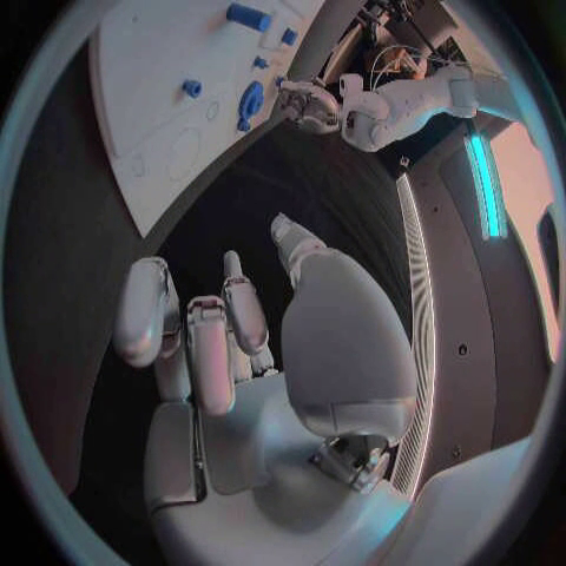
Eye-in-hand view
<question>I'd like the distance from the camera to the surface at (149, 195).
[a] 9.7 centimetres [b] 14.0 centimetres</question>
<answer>b</answer>
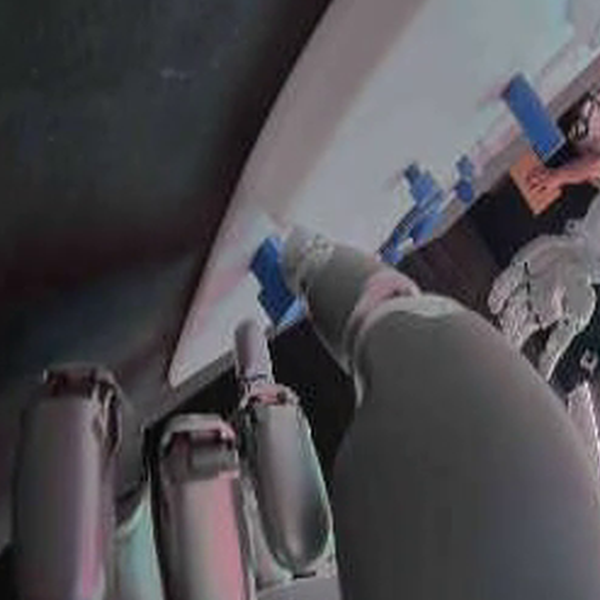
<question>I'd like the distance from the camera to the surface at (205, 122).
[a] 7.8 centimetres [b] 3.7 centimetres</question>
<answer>a</answer>
